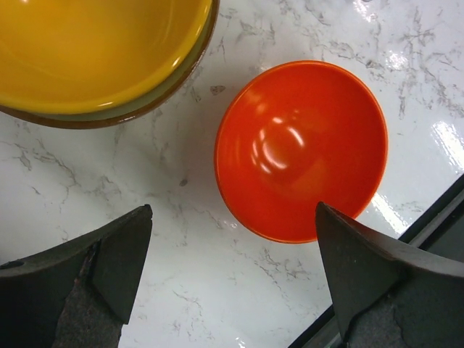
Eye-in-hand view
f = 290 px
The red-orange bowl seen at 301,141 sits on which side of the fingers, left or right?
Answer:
right
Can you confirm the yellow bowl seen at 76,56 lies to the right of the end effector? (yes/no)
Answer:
No
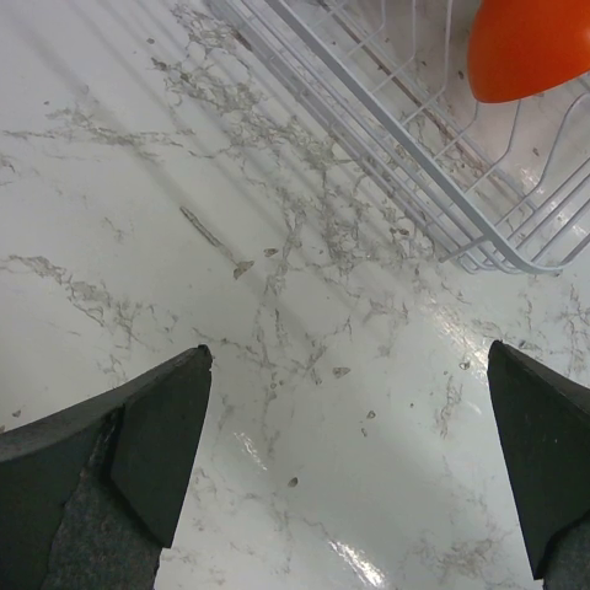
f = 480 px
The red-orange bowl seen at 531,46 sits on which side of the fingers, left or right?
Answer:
right
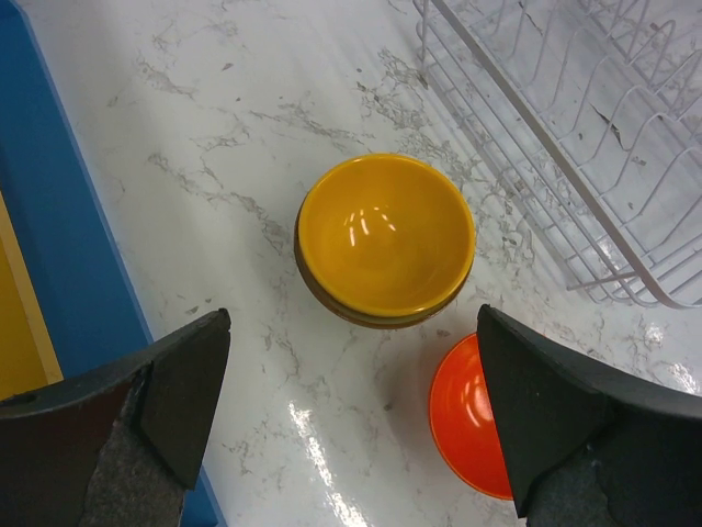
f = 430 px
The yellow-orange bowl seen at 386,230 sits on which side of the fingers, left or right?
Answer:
right
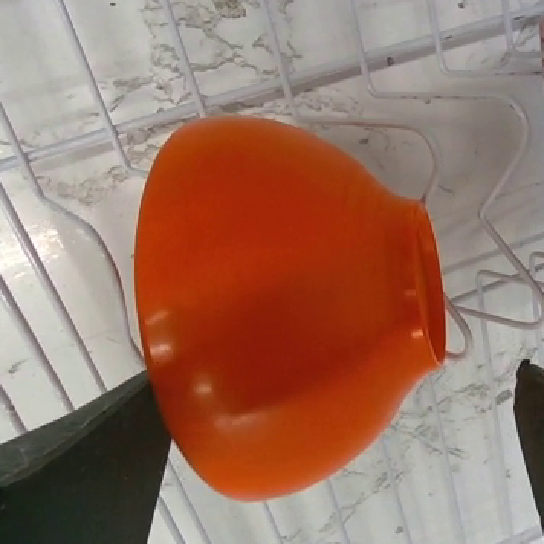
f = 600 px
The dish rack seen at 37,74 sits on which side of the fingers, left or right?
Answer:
left
